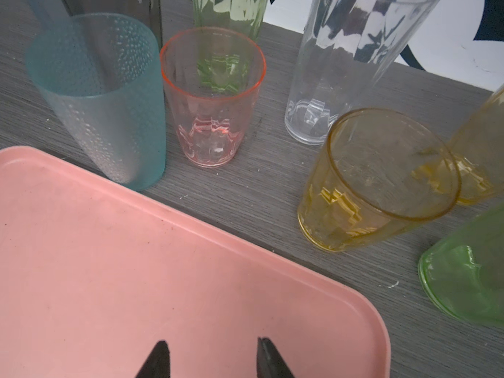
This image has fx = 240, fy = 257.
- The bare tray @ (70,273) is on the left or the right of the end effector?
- left
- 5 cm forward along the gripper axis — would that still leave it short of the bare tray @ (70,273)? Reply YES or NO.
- YES
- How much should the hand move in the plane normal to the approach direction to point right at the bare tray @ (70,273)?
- left 11.8 cm, down 4.9 cm
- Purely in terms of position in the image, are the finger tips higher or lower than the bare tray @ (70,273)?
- lower
